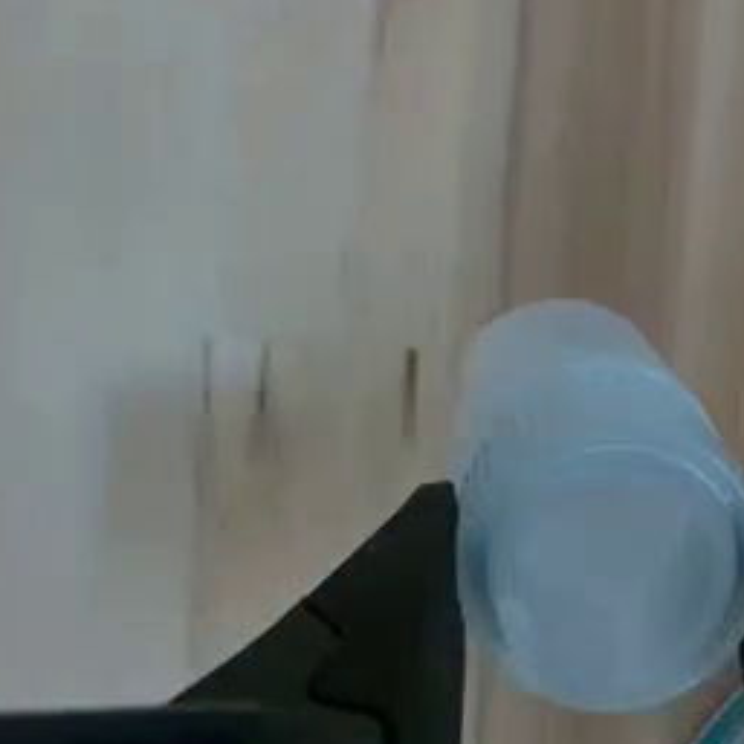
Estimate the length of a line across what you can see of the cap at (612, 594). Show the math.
True span ≈ 2.7 cm
Edges: (612, 447), (612, 710)
Span in pixels = 710 − 447 = 263 px
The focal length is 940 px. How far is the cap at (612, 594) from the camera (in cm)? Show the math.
Distance from the camera = focal length × true span / span in pixels = 940 × 2.7 / 263 = 9.7 cm
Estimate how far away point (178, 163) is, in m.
0.167
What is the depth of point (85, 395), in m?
0.167
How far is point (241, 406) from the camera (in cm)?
17.0
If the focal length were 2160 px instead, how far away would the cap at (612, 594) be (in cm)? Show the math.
Distance from the camera = focal length × true span / span in pixels = 2160 × 2.7 / 263 = 22.2 cm
